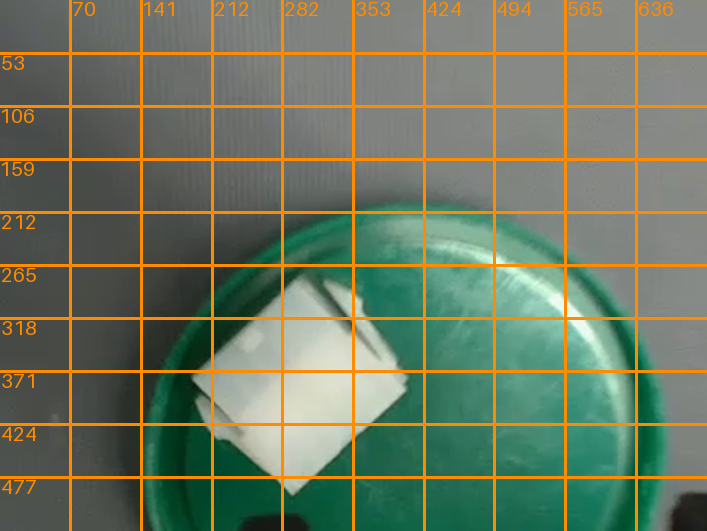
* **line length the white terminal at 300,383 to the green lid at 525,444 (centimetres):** 4
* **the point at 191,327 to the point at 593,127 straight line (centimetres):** 7
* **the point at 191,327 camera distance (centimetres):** 19
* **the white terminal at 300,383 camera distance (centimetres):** 19
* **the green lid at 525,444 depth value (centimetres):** 20
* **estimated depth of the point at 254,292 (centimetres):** 19
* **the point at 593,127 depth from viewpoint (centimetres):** 19
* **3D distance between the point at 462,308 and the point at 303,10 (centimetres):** 5
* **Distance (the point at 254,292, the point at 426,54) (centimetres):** 5
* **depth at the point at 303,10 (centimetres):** 19
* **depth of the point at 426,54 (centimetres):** 19
